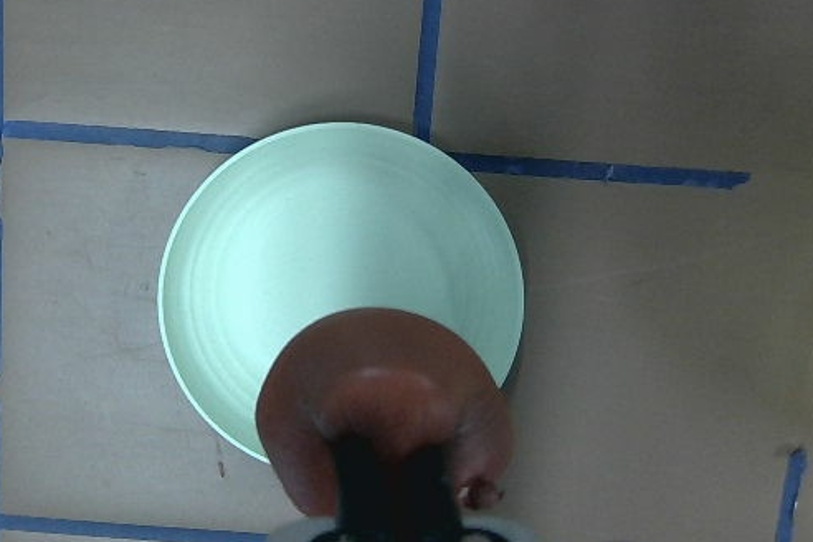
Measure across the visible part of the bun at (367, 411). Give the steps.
Real size ~ 5.9 cm
Opposite edges: (256, 417), (507, 404)
Size in pixels = sqrt((507 - 256)**2 + (417 - 404)**2) = 251 px
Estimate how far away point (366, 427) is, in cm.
15.8
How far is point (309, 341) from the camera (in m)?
0.18
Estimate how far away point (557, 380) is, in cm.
45.3
